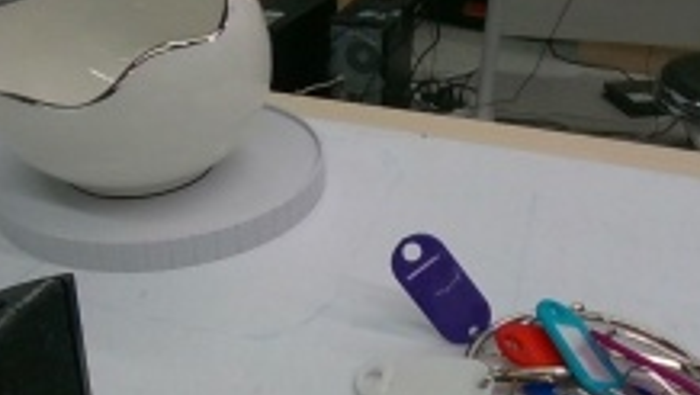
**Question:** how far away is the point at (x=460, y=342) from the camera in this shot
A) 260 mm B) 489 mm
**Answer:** A

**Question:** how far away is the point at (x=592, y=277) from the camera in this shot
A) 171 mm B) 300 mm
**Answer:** B

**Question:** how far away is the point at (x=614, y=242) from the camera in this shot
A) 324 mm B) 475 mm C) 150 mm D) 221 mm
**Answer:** A

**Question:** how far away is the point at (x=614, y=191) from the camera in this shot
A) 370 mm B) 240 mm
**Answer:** A

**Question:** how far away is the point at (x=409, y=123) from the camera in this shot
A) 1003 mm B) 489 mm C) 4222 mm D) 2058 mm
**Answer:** B

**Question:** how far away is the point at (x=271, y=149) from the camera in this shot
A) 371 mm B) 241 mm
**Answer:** A

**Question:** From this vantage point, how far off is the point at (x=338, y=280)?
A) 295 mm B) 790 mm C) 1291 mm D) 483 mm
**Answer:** A

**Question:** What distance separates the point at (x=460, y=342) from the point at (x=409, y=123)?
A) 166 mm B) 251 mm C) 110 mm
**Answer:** B

